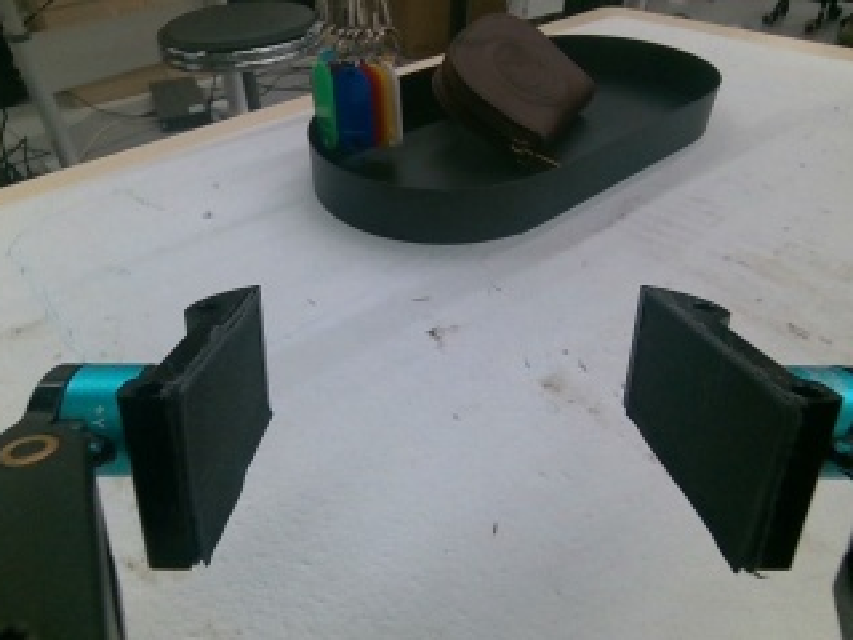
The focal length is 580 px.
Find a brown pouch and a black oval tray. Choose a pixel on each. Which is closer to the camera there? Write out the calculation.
Brown pouch: at (513, 86), depth ≈ 34.1 cm
Black oval tray: at (441, 190), depth ≈ 26.6 cm
Comparison: 26.6 < 34.1
Closer: black oval tray
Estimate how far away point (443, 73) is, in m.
0.34
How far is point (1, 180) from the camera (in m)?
1.63
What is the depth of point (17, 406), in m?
0.21
